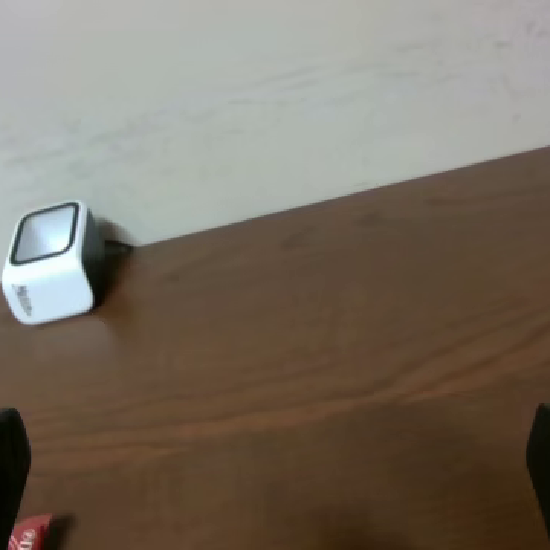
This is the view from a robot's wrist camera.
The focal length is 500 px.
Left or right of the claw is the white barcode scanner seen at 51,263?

My answer: left.

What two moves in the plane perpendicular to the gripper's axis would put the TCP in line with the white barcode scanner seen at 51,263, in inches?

It's 8.6 inches left and 4.8 inches down.

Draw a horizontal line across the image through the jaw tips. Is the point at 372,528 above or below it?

The point at 372,528 appears below the jaw tips in the image.

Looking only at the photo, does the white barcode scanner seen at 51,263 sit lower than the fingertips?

No.

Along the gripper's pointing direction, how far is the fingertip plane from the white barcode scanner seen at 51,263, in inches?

14.6 inches along the approach axis.

